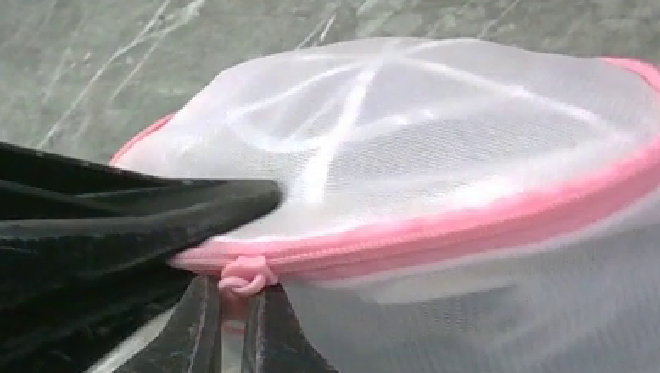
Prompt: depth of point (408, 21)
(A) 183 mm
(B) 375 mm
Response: (B)

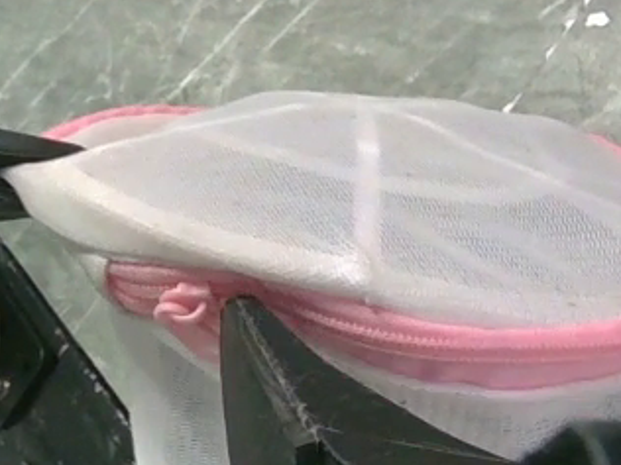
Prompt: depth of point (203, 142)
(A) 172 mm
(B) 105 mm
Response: (A)

